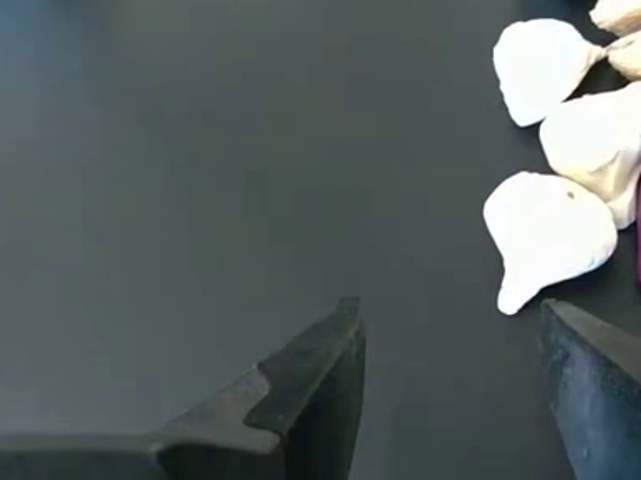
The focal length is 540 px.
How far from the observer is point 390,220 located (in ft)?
0.606

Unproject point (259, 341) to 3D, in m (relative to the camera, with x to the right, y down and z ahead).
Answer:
(-0.020, 0.034, 0.188)

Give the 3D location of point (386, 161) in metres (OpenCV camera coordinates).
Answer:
(0.025, -0.029, 0.197)

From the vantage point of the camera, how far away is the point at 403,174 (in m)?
0.191

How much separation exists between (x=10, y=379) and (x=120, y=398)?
0.059 meters

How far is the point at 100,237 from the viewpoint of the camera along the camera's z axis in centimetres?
25.0

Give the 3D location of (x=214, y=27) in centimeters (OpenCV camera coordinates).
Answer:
(-5.3, -10.9, 28.4)

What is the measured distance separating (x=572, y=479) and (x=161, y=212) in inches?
7.30

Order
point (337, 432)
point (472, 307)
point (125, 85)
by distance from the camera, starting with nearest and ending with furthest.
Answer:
point (337, 432), point (472, 307), point (125, 85)

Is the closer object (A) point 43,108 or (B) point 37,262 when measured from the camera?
(B) point 37,262

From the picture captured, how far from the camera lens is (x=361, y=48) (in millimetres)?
229

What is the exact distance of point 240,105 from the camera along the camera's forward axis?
9.75 inches

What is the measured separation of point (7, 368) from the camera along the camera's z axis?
239mm

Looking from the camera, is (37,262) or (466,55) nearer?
(466,55)

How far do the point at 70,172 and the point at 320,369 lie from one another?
244mm

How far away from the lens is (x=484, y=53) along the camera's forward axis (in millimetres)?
198

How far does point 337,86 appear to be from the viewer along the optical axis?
0.740 ft

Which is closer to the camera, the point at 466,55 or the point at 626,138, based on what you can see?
the point at 626,138

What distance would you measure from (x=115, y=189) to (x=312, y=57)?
108 mm

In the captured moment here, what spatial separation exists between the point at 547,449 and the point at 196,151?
18.6 cm

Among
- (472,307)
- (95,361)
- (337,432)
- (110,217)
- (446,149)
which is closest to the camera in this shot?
(337,432)

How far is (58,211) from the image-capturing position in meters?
0.272
